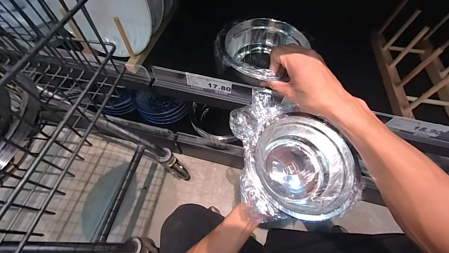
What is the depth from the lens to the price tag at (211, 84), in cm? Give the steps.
Edge pixels: (186, 78), (231, 88)
Actual size across the view ≈ 9.2 cm
Apparent size = √((231 - 186)² + (88 - 78)²) = 46 px
Focal length ≈ 200 px
Distance from the camera = focal length × actual size / apparent size = 200 × 9.2 / 46 = 40.0 cm
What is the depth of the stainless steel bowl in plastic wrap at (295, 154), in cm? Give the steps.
Edge pixels: (265, 88), (265, 222)
Actual size across the view ≈ 24.0 cm
Apparent size = 222 - 88 = 134 px
Distance from the camera = focal length × actual size / apparent size = 200 × 24.0 / 134 = 35.8 cm
